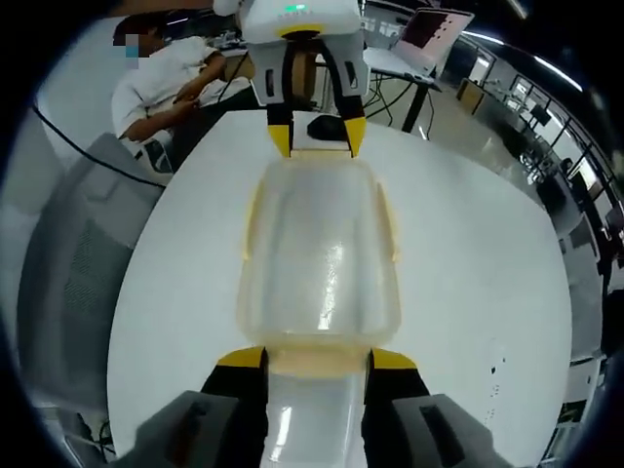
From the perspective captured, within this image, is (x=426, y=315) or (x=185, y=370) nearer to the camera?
(x=185, y=370)

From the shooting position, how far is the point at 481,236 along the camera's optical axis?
0.286 meters

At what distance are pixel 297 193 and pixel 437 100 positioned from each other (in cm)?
399.2

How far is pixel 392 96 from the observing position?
1803 mm

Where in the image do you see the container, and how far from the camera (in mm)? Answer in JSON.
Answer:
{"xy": [319, 253], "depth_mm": 193}

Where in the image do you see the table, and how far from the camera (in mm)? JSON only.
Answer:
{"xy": [469, 273], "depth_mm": 252}

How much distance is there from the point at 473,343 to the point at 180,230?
453 mm

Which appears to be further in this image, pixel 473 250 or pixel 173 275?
pixel 473 250

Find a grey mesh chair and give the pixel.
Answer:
[69, 264]

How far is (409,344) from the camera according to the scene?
20.7 cm

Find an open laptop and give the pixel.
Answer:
[429,34]

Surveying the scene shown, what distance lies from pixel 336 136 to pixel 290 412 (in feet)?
1.418

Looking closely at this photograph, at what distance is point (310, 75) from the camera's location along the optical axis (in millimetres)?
1298

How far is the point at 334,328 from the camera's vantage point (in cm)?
16.5

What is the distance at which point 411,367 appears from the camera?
7.7 centimetres

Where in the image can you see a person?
(165,83)

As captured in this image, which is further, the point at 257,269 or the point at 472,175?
the point at 472,175

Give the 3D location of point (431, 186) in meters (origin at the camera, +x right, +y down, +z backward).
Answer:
(0.218, -0.114, -0.322)

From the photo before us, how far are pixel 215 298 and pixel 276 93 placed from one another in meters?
0.224

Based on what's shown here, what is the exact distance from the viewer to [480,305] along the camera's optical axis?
23.0 cm

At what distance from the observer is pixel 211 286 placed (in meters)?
0.223

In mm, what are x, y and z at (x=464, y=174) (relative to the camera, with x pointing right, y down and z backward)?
(352, -173, -361)
